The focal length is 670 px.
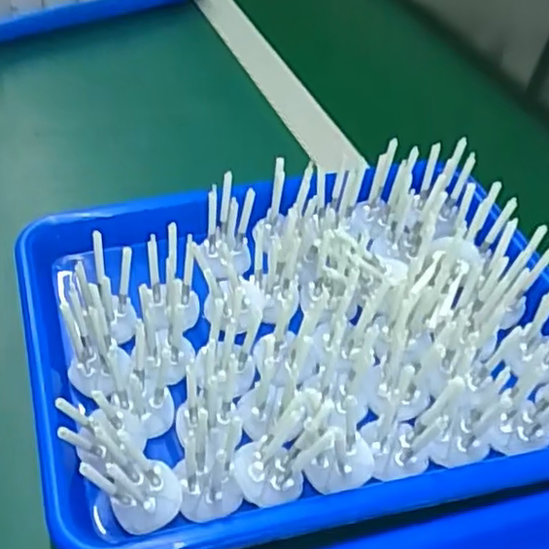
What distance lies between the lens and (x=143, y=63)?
680mm

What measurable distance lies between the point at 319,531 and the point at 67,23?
0.60m

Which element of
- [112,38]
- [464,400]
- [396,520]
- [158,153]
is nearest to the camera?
[396,520]

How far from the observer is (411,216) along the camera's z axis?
1.606 feet

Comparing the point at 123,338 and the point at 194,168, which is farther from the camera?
the point at 194,168

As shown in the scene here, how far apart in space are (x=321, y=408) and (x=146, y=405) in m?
0.10

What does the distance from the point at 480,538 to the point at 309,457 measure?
0.09 metres

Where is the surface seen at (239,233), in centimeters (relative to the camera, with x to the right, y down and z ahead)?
(-2.5, -2.7, 45.6)

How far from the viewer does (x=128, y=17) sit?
73.3 centimetres

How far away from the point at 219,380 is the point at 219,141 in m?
0.30

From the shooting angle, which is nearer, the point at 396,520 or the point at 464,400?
the point at 396,520

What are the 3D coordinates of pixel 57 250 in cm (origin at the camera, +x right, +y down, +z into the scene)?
(-15.0, -1.7, 44.9)

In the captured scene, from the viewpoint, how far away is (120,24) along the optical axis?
712 mm

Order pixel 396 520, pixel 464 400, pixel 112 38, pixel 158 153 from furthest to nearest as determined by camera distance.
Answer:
pixel 112 38
pixel 158 153
pixel 464 400
pixel 396 520

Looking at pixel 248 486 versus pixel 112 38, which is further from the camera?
pixel 112 38

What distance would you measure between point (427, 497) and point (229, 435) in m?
0.10

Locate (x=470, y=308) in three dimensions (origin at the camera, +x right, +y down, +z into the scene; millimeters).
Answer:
(116, 22, 439)

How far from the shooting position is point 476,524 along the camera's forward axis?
34.6 cm

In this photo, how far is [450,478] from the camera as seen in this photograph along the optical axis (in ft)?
1.16

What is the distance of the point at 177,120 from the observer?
622 mm

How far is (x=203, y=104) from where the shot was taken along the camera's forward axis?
62.0 cm

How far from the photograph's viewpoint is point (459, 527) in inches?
13.55
